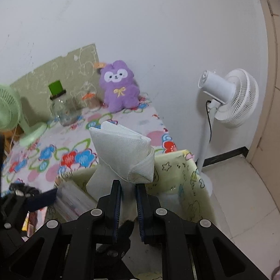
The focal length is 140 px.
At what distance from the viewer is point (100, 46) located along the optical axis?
489 millimetres

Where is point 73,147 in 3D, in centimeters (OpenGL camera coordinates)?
(-20.2, -2.0, -40.2)

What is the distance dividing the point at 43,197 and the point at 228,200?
1105 millimetres

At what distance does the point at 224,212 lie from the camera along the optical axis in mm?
769

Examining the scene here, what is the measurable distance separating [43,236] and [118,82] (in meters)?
0.515

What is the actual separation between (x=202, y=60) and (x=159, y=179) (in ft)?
2.149

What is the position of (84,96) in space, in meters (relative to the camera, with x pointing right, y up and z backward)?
(-0.216, 0.175, -0.517)

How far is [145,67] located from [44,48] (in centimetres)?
46.5

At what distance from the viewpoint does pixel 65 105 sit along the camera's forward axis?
0.482 metres

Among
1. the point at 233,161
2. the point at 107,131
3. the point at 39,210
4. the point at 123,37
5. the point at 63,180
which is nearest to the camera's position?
the point at 107,131

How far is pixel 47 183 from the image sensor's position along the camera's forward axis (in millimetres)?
303

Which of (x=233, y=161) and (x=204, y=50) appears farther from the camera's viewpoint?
(x=233, y=161)

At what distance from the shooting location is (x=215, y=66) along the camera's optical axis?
603 millimetres

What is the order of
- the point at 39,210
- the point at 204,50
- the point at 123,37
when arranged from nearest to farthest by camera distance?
the point at 39,210 < the point at 123,37 < the point at 204,50

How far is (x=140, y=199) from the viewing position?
0.297 feet

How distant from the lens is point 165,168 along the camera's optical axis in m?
0.191

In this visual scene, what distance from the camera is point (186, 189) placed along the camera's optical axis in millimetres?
178

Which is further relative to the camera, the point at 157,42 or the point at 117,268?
the point at 157,42

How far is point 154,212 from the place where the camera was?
0.250 ft

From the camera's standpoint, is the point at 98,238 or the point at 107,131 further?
the point at 107,131

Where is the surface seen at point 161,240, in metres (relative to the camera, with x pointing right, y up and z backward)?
(0.013, -0.054, -0.063)

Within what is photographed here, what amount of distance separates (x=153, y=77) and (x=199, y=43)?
0.971 ft

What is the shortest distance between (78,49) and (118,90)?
27.1 centimetres
